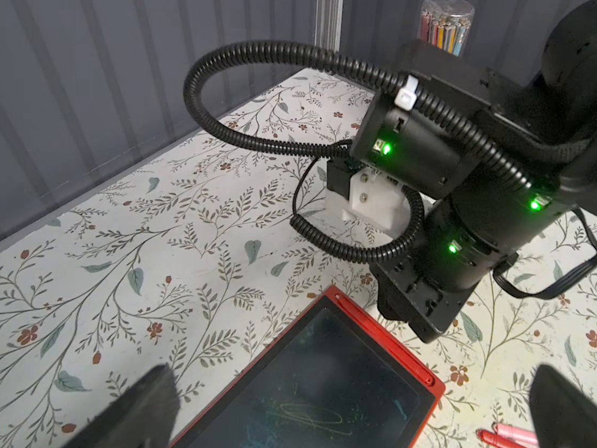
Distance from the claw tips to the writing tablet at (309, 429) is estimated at 0.249 m.
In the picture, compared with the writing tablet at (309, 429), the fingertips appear higher.
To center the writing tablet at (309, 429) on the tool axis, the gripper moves 0.034 m left and 0.219 m down.
